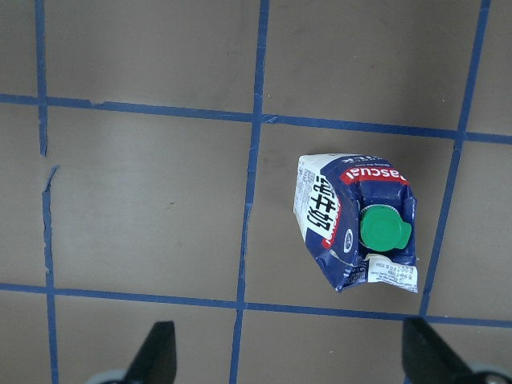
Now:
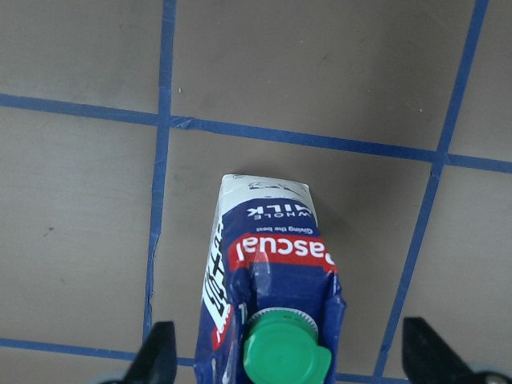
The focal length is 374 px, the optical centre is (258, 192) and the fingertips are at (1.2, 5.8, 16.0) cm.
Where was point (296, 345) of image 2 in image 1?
[390, 222]
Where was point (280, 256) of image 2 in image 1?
[374, 177]
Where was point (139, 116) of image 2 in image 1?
[239, 115]
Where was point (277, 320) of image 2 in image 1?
[378, 208]
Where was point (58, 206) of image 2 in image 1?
[177, 185]
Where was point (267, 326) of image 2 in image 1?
[372, 212]
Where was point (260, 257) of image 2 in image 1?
[362, 177]
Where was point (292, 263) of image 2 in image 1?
[381, 180]
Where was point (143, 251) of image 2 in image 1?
[240, 217]
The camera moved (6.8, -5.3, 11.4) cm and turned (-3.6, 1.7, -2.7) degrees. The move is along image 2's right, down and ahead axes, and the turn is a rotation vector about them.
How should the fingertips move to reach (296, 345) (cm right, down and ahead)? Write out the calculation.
Match in image 1: (390, 222)
Lens distortion: small
With the camera's turn undone = (390, 222) rotated by (3.6, -1.7, 2.7) degrees = (376, 204)
Disparity in y = 204 − 345 = -141 px
Pixels from centre = 204 − 192 = 12 px
Depth = (focal length × move down − pixels from centre × move ahead) / disparity = (374 × (-5.3) − 12 × 11.4) / (-141) = (-1982.2 − 136.8) / (-141) = -2119 / (-141) = 15.0 cm
Right of the camera = (x − centre x) × depth / focal length = (296 − 258) × 15.0 / 374 = 1.5 cm
Down from the camera = (y − centre y) × depth / focal length = (345 − 192) × 15.0 / 374 = 6.1 cm
Offset = (right, down, depth) − fingertips = (1.5, 6.1, 15.0) − (1.2, 5.8, 16.0) = (0.3, 0.3, -1.0) cm
Between the fingers? yes
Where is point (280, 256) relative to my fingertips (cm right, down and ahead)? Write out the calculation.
Match in image 1: (374, 177)
Lens distortion: small
With the camera's turn undone = (374, 177) rotated by (3.6, -1.7, 2.7) degrees = (364, 159)
Disparity in y = 159 − 256 = -97 px
Pixels from centre = 159 − 192 = -33 px
Depth = (focal length × move down − pixels from centre × move ahead) / disparity = (374 × (-5.3) − (-33) × 11.4) / (-97) = (-1982.2 − (-376.2)) / (-97) = -1606 / (-97) = 16.6 cm
Right of the camera = (x − centre x) × depth / focal length = (280 − 258) × 16.6 / 374 = 1.0 cm
Down from the camera = (y − centre y) × depth / focal length = (256 − 192) × 16.6 / 374 = 2.8 cm
Offset = (right, down, depth) − fingertips = (1.0, 2.8, 16.6) − (1.2, 5.8, 16.0) = (-0.2, -3.0, 0.6) cm
Between the fingers? no
